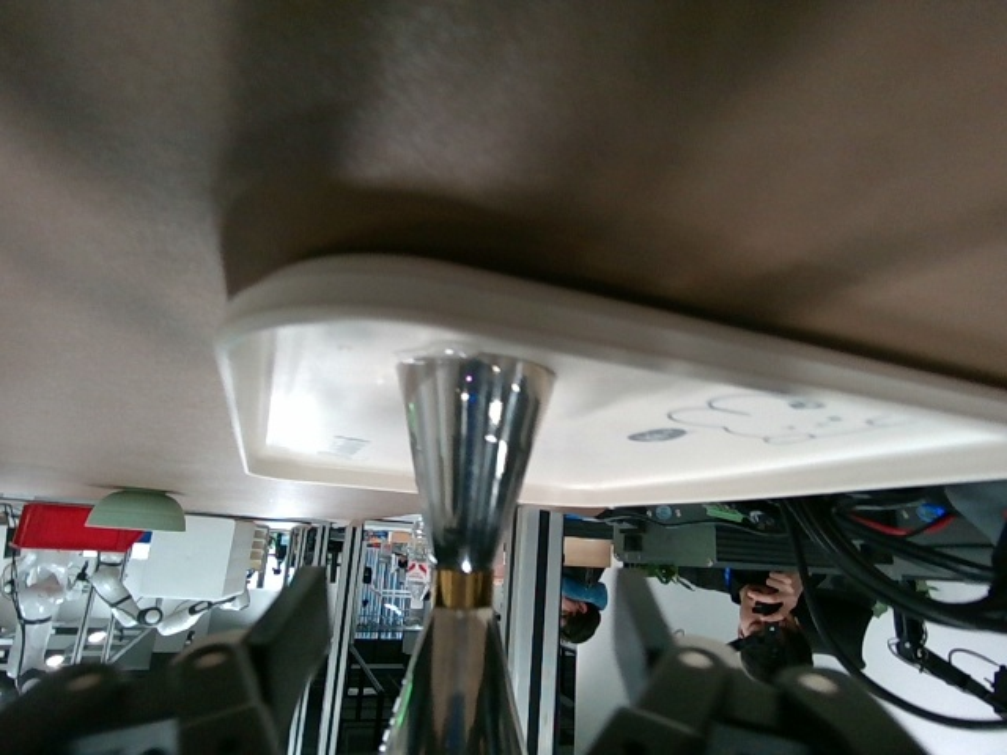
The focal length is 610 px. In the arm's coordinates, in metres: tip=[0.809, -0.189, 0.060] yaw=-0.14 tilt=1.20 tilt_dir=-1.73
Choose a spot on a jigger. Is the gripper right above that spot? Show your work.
Jigger: at (474, 408)
Where the gripper would land: (480, 392)
Offset right in the image ≈ 0.002 m
Offset up in the image ≈ 0.050 m, ignoring height (the point only appears below the landing spot because of the viewpoint)
Image right, in the arm's axes = (cos(yaw), sin(yaw)) = (cos(-0.14), sin(-0.14)) = (0.990, -0.140)
Image up, in the arm's axes = (-sin(yaw), cos(yaw)) = (0.140, 0.990)
Move = offset right × image right + offset up × image up = 0.002 × (0.990, -0.140) + 0.050 × (0.140, 0.990) = (0.009, 0.049) m
New position = tip + move = (0.809, -0.189) + (0.009, 0.049) = (0.818, -0.140) m
Length of the move = √(0.009² + 0.049²) = 0.050 m
Lined up (within 0.02 m)? 0.050 ≥ 0.02, so no
